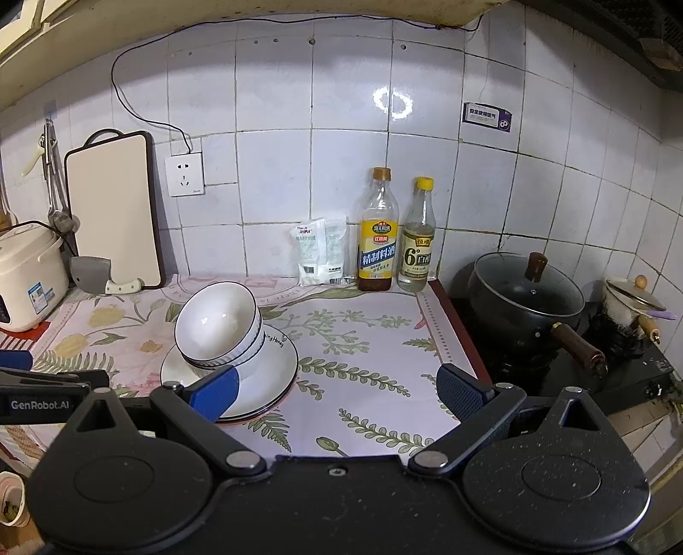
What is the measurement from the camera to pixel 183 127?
21.19 inches

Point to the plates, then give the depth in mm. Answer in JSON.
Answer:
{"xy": [278, 366], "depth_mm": 452}

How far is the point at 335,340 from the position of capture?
0.557 m

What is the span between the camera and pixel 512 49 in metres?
0.445

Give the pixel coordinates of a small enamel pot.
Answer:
(630, 303)

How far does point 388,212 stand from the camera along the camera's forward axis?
61.3 cm

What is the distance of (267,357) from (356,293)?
277mm

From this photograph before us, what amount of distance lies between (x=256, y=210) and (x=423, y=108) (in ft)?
1.348

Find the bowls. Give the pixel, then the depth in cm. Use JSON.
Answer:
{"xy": [217, 322], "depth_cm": 41.6}

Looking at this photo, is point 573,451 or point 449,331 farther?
point 449,331

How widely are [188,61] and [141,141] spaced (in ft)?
0.650

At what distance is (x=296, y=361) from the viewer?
43.5cm

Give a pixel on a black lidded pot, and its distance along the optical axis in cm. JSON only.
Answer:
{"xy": [527, 299], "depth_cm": 58.5}

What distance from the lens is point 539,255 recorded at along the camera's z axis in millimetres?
522

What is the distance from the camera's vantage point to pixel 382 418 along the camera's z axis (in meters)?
0.415

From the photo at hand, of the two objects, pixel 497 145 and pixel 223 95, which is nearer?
pixel 223 95

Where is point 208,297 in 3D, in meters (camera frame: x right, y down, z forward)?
(-0.178, 0.003, 0.418)

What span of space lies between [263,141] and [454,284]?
558mm

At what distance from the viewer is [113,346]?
1.654ft

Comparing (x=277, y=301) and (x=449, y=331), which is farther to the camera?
(x=277, y=301)

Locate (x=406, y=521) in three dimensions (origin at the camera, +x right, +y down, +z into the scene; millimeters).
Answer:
(11, 37, 42)
